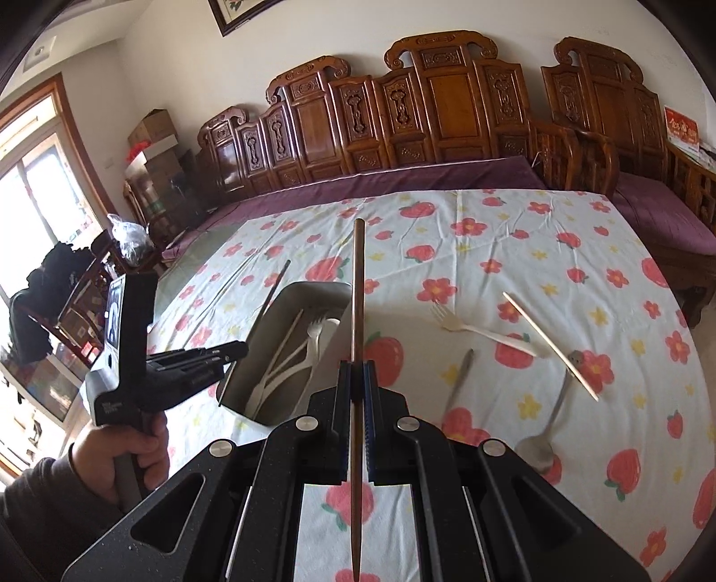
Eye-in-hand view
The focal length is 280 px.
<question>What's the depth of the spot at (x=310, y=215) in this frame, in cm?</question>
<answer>71.9</answer>
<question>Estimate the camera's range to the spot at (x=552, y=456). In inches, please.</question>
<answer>7.0</answer>
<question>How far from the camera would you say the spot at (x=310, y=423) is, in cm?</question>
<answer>7.8</answer>
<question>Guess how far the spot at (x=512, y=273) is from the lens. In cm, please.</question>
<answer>35.7</answer>
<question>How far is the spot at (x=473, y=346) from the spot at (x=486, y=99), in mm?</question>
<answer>1151</answer>
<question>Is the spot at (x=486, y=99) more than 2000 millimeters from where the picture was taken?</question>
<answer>no</answer>
